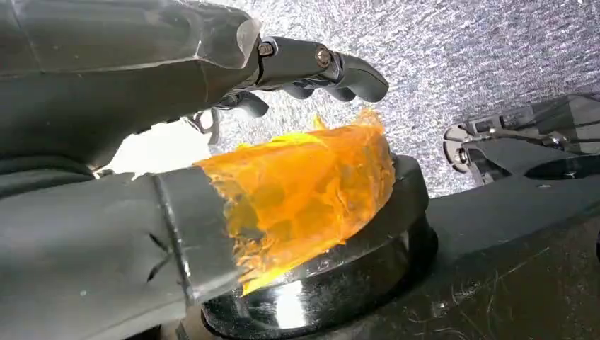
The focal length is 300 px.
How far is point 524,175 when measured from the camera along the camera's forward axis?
0.606 feet

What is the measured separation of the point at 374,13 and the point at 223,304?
60.6cm

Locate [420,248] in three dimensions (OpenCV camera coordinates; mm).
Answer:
(41, 27, 108)

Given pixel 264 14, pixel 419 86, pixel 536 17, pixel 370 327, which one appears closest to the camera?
pixel 370 327

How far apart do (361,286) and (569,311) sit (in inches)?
3.26

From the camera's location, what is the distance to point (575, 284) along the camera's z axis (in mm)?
111

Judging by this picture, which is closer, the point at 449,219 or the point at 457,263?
the point at 457,263

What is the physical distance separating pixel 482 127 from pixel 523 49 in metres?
0.121

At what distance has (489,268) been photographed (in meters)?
0.100

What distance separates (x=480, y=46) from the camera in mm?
470

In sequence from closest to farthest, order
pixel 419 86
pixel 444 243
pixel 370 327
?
1. pixel 370 327
2. pixel 444 243
3. pixel 419 86

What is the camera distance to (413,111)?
57.9cm

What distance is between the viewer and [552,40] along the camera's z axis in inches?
16.16

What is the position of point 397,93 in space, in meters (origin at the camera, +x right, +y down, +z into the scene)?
(0.181, -0.152, 0.590)

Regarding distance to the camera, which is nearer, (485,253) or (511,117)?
(485,253)

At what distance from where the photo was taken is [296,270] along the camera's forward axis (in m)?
0.087

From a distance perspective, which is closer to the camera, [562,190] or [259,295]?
[259,295]

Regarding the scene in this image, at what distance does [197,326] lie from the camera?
0.386ft

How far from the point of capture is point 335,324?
92 millimetres

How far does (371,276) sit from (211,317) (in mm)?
61

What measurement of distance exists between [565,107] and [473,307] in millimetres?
456

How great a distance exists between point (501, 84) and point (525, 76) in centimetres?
3.2

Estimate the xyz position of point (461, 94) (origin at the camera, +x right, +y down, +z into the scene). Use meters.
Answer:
(0.265, -0.131, 0.510)
